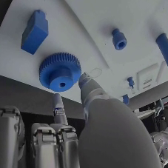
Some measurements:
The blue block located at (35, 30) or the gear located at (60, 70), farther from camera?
gear

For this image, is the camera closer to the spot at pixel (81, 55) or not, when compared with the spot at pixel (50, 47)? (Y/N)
N.

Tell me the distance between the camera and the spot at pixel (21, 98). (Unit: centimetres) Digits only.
17.5

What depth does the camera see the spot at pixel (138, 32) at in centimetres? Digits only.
10.2

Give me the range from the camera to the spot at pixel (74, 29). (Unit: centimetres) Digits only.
10.1

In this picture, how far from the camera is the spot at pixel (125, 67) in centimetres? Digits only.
18.1

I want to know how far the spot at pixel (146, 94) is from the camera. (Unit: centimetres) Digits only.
39.4

